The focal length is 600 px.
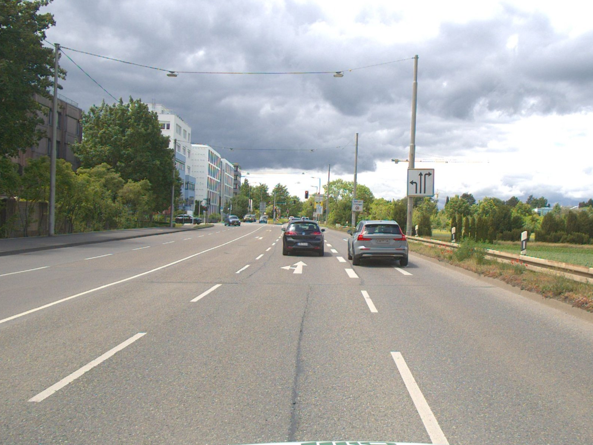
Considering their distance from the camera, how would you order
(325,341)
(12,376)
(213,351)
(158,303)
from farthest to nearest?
(158,303)
(325,341)
(213,351)
(12,376)

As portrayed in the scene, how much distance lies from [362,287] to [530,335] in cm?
592

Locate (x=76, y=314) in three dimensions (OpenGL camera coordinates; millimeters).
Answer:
(-3408, -1361, -9472)

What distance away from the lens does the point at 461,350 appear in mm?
7090

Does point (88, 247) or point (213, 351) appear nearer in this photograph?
point (213, 351)

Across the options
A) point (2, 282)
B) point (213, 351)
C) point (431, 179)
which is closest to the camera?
point (213, 351)

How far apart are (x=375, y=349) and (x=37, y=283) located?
9.38m

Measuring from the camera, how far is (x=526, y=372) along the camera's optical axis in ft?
19.9

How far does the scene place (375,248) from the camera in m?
19.0

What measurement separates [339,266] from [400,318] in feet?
34.0

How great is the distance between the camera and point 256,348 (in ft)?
23.6

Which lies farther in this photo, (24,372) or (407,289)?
(407,289)

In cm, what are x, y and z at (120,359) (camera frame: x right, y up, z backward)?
(-190, -141, -660)

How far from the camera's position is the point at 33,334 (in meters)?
7.94

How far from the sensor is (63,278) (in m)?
14.8

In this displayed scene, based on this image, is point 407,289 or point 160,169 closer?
point 407,289

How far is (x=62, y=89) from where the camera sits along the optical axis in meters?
35.2

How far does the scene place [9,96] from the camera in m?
30.6

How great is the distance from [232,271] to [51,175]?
21076 mm

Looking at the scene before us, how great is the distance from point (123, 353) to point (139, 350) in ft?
0.90

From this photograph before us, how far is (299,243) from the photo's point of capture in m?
24.0

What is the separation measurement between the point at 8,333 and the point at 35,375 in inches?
92.5

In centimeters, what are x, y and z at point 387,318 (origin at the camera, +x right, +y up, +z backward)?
(142, -143, -937)
